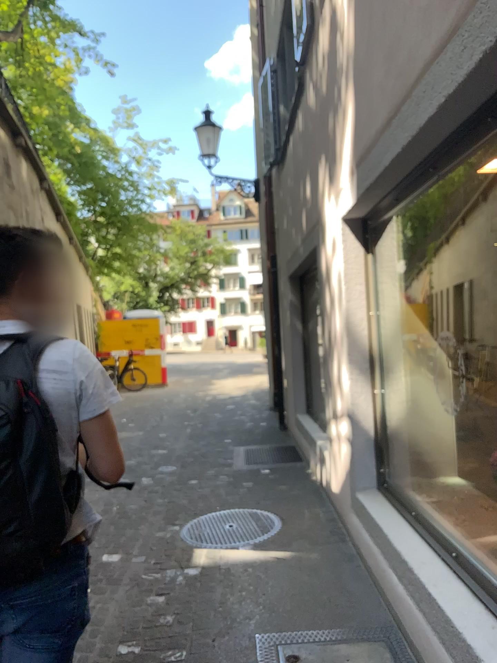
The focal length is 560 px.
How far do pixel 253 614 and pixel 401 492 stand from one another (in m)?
1.01

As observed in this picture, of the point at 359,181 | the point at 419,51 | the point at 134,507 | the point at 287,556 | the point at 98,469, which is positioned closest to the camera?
the point at 98,469

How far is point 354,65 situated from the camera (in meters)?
2.87

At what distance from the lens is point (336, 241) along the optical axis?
362 centimetres

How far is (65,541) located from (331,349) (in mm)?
2793

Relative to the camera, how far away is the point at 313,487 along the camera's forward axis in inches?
195

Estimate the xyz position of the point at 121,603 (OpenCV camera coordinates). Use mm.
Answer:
(-683, 1462, 2988)

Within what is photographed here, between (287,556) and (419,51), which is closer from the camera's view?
(419,51)

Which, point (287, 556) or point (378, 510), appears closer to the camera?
point (378, 510)

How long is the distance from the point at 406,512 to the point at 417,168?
1.69 metres

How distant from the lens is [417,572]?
7.43 ft

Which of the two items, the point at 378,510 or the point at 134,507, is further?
the point at 134,507

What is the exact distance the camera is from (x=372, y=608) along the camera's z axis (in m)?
2.71

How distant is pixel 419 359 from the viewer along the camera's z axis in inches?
99.3

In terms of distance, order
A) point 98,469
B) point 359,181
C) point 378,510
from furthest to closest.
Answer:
point 378,510 > point 359,181 > point 98,469

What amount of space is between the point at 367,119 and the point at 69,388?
197 centimetres

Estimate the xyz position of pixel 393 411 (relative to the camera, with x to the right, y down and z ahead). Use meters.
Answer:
(0.84, 0.48, 3.26)

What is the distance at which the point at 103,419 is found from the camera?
4.59ft

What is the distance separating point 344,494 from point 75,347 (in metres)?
2.93

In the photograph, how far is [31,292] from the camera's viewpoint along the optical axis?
1471 millimetres

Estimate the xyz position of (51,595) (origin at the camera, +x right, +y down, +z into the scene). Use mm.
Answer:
(-449, 604, 1270)

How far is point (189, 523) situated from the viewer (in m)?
4.12

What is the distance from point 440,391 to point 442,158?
94 centimetres
